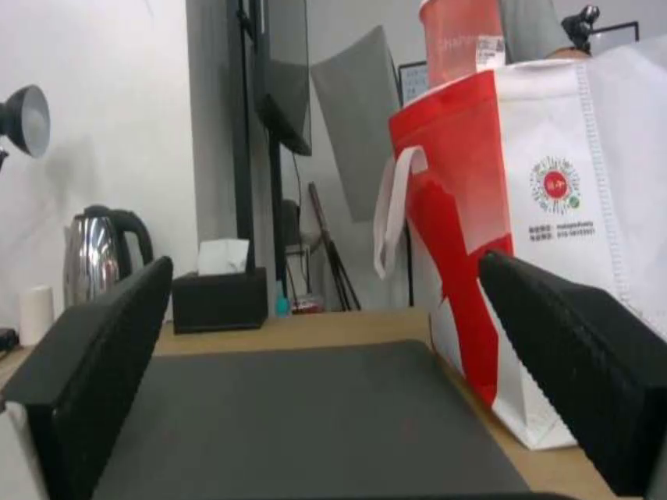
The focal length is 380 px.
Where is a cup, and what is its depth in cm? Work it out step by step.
Pixel: (463, 22)
Edges: (419, 17), (499, 10)
Apparent size = √((499 - 419)² + (17 - 10)²) = 80 px
Actual size ≈ 8.7 cm
Depth = focal length · actual size / apparent size = 380 · 8.7 / 80 = 41.3 cm
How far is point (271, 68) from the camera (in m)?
0.894
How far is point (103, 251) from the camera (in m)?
0.872
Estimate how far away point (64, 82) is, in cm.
100.9
